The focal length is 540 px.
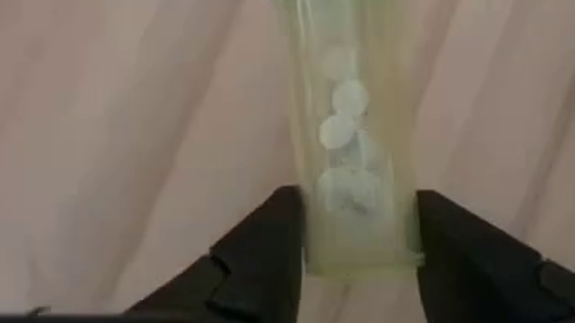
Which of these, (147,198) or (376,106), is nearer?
(376,106)

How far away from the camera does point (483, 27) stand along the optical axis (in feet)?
0.437

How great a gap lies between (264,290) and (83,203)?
0.092 metres

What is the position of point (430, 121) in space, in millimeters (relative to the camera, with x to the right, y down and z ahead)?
(36, -10, 133)

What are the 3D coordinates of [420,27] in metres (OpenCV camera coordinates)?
(0.035, -0.035, 0.136)

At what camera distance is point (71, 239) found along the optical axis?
0.473 feet

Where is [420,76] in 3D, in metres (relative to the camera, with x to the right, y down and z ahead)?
(0.034, -0.022, 0.134)

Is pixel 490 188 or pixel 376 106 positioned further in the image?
pixel 490 188

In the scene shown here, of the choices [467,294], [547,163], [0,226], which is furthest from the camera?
[0,226]

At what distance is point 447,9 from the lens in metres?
0.135

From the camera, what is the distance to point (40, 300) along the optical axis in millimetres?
143

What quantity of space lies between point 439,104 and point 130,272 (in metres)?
0.089

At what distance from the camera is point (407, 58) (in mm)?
135

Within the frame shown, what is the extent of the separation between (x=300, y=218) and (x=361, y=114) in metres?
0.023

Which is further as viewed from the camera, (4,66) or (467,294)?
(4,66)

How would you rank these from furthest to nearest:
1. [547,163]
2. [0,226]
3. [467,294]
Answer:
[0,226] → [547,163] → [467,294]

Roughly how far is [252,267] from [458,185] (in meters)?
0.074

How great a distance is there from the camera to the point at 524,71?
130 mm

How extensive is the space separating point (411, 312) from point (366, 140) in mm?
56

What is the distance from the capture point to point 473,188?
129 mm

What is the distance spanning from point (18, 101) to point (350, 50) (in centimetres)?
10.4

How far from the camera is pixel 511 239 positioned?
0.265ft

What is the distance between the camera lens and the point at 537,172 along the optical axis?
0.127 m
